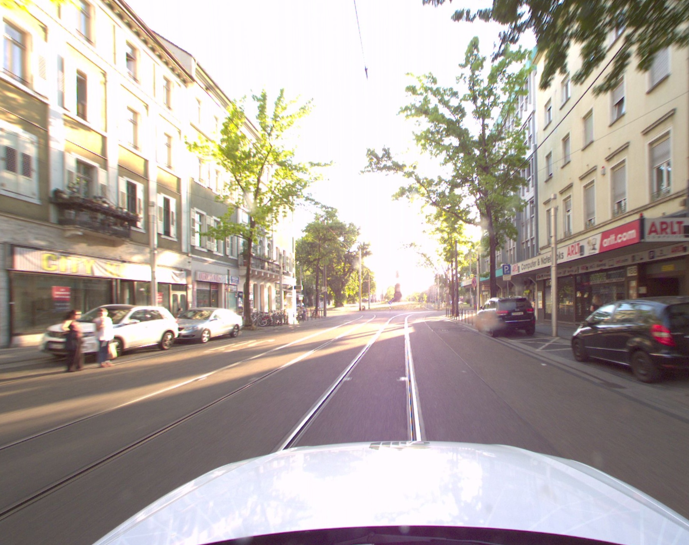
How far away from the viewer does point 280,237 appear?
42.8 m

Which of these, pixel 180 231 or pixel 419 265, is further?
pixel 419 265

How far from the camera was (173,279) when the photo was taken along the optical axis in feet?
75.0

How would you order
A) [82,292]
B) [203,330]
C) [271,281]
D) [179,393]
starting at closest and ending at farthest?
[179,393] < [203,330] < [82,292] < [271,281]

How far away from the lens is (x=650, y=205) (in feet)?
42.0

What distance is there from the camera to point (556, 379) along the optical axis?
6.72 metres

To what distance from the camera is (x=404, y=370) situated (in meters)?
8.26

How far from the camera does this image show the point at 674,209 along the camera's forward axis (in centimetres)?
1162

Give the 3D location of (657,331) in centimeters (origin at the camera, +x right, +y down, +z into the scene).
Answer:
(579, 106, 604)

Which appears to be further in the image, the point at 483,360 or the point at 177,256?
the point at 177,256

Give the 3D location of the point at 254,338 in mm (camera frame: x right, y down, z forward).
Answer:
(-4085, 3096, 17874)

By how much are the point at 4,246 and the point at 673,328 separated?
19.1 metres

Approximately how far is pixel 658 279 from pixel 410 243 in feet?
218

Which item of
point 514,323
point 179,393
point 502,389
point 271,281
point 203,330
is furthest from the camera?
point 271,281

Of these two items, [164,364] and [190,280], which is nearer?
[164,364]

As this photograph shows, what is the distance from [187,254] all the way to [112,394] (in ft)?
60.8

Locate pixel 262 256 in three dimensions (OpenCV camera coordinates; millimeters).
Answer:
(-7295, -1333, 35962)

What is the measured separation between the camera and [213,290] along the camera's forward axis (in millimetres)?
28613

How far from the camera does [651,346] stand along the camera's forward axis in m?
6.05

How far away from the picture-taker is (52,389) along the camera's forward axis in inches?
309

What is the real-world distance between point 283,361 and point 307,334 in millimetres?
8792

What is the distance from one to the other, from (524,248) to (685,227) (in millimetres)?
19302

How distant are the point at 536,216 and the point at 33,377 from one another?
2684cm
